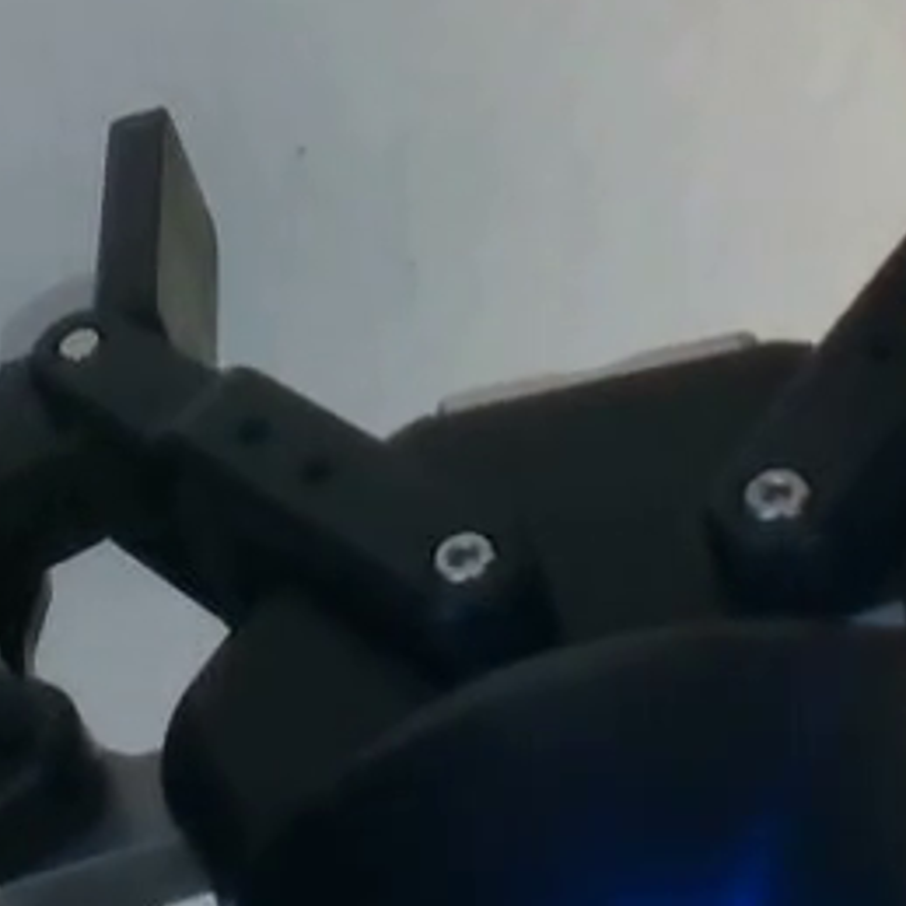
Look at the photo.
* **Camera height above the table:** 39.5 centimetres
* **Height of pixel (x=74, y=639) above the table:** 0.0 centimetres
